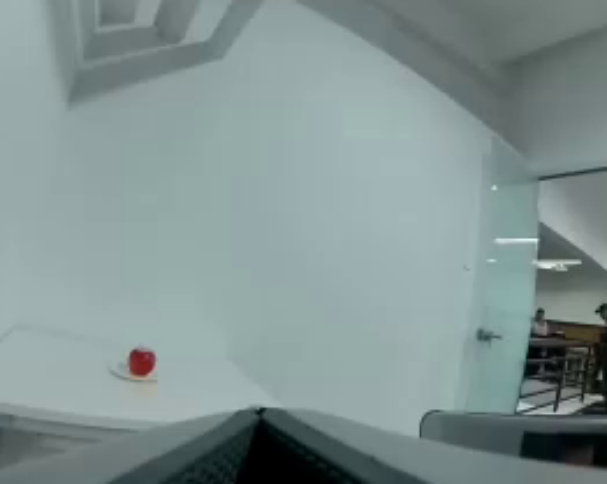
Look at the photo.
camera to the surface at x=515, y=1 distance pls
Use m. Number only.
2.21
camera to the surface at x=415, y=63 distance pls
Use m. Number only.
2.13
camera to the surface at x=408, y=216 distance pls
Use m. Number only.
1.89
camera to the surface at x=420, y=160 distance pls
Use m. Number only.
1.97
camera to the surface at x=249, y=154 distance pls
Use m. Number only.
1.41
camera to the surface at x=334, y=59 distance pls
Use m. Number only.
1.68
